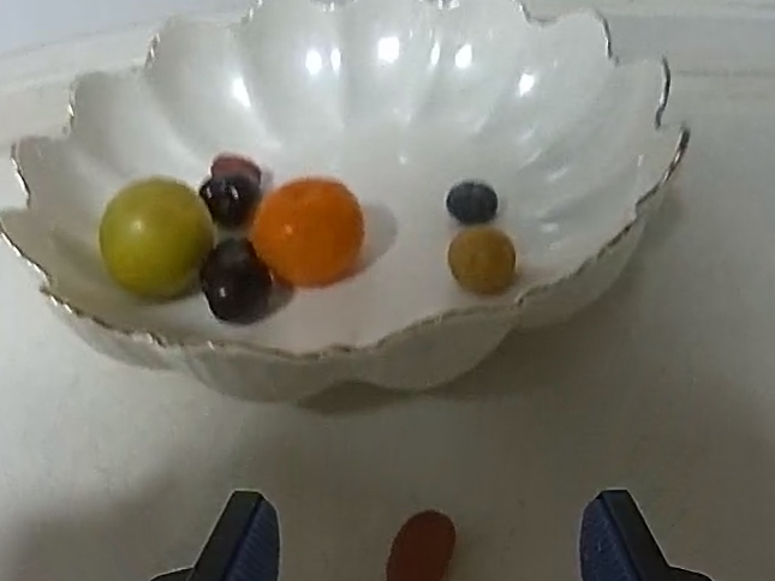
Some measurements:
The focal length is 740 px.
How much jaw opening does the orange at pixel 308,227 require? Something like 4.6 cm.
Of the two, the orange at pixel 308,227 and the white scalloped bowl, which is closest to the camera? the orange
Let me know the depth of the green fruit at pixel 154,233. The green fruit at pixel 154,233 sits about 27.4 cm away.
